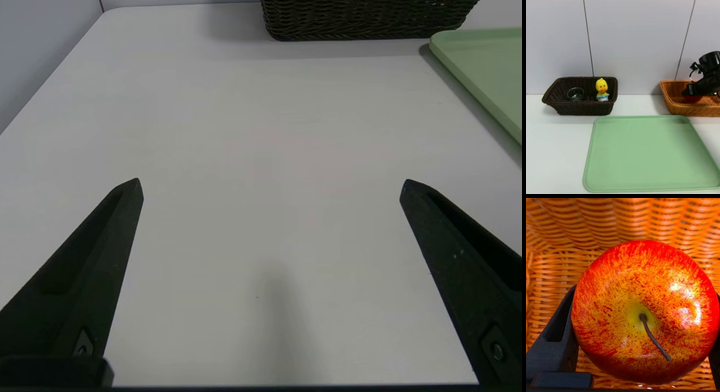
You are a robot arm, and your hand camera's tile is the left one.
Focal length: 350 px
i need the depth for the spot at (18, 112)
In cm, please.
35.8
How far does the spot at (478, 69) lie from the point of view of this shot? In cm, please.
37.4
I need to know which of the spot at (293, 15) and the spot at (78, 291) is farther from the camera.
spot at (293, 15)
Which is the closer of the two, the spot at (363, 205) or the dark brown basket at pixel (365, 19)?
spot at (363, 205)
What's the range from the camera to the spot at (288, 287)? In cm, please.
19.7
